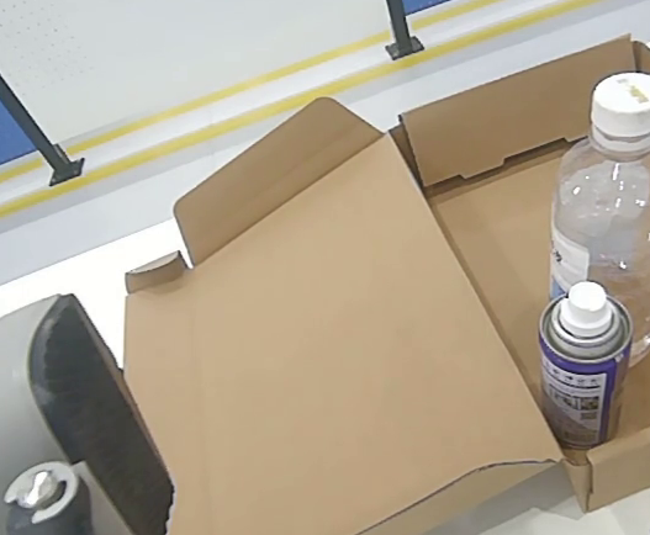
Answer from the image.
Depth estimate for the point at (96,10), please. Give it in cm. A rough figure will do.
223
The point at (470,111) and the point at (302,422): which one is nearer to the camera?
point at (302,422)
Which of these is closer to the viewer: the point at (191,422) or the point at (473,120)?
point at (191,422)
